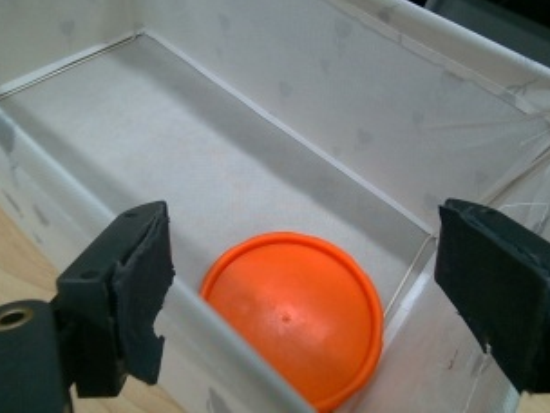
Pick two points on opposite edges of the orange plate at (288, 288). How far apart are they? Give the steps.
True size ~ 14.4 cm
Edges: (242, 242), (371, 372)
Apparent size = sqrt((371 - 242)**2 + (372 - 242)**2) = 183 px
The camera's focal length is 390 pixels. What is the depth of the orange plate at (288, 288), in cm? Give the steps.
Depth = focal length * true size / apparent size = 390 * 14.4 / 183 = 30.7 cm
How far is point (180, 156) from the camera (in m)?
0.41
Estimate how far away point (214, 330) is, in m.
0.12
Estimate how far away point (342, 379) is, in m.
0.30
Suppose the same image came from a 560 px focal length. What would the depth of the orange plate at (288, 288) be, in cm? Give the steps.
Depth = focal length * true size / apparent size = 560 * 14.4 / 183 = 44.1 cm
